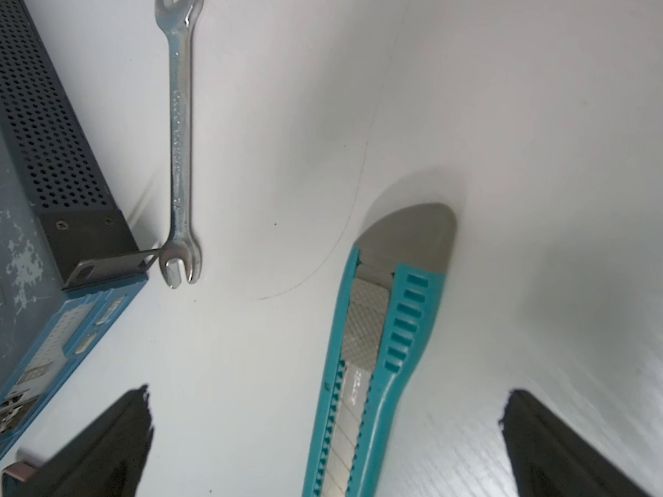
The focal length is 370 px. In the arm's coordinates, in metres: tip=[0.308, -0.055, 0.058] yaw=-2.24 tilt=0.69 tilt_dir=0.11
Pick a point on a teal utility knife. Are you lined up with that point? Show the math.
Teal utility knife: pixel (392, 281)
Spot straight below the gripper: (380, 358)
Gap right in the picture ~ 0.005 m
Gap up in the picture ~ 0.026 m
Picture right, in the arm's axes = (cos(yaw), sin(yaw)) = (cos(-2.24), sin(-2.24)) = (-0.620, -0.784)
Picture up, in the arm's axes = (-sin(yaw), cos(yaw)) = (0.784, -0.620)
Move = gap right * picture right + gap up * picture up = 0.005 * (-0.620, -0.784) + 0.026 * (0.784, -0.620) = (0.017, -0.020) m
Goal = tip + move = (0.308, -0.055) + (0.017, -0.020) = (0.325, -0.075) m
Length of the move = sqrt(0.017**2 + (-0.020)**2) = 0.026 m
Lined up (within 0.02 m)? 0.026 >= 0.02, so no
